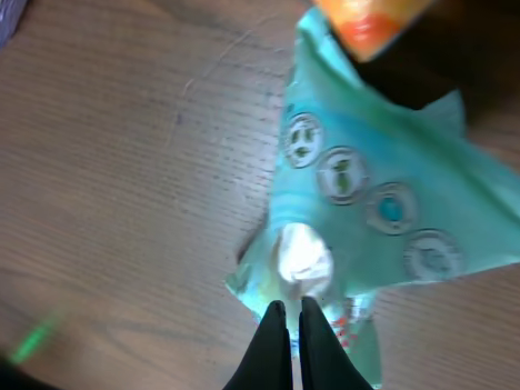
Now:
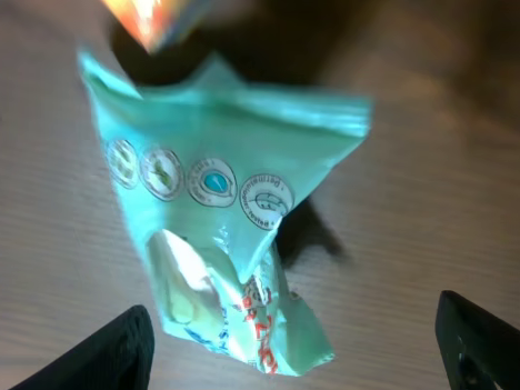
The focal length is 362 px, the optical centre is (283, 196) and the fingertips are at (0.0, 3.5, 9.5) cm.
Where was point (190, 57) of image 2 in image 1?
[395, 60]
